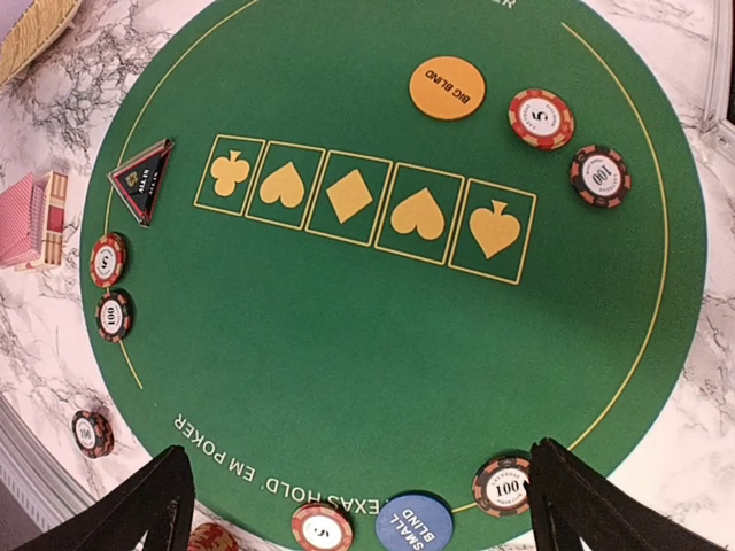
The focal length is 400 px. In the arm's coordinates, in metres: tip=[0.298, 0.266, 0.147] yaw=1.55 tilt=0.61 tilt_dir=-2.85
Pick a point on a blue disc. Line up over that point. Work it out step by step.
Blue disc: at (415, 522)
Where the gripper would land: (408, 387)
Gap right in the picture ≈ 0.005 m
Gap up in the picture ≈ -0.089 m
Picture right, in the arm's axes = (cos(yaw), sin(yaw)) = (cos(1.55), sin(1.55)) = (0.021, 1.000)
Picture up, in the arm's axes = (-sin(yaw), cos(yaw)) = (-1.000, 0.021)
Move = gap right * picture right + gap up * picture up = 0.005 * (0.021, 1.000) + (-0.089) * (-1.000, 0.021) = (0.089, 0.003) m
New position = tip + move = (0.298, 0.266) + (0.089, 0.003) = (0.387, 0.269) m
Length of the move = sqrt(0.089^2 + 0.003^2) = 0.089 m
Lined up before the move (within 0.02 m)? 0.089 >= 0.02, so no
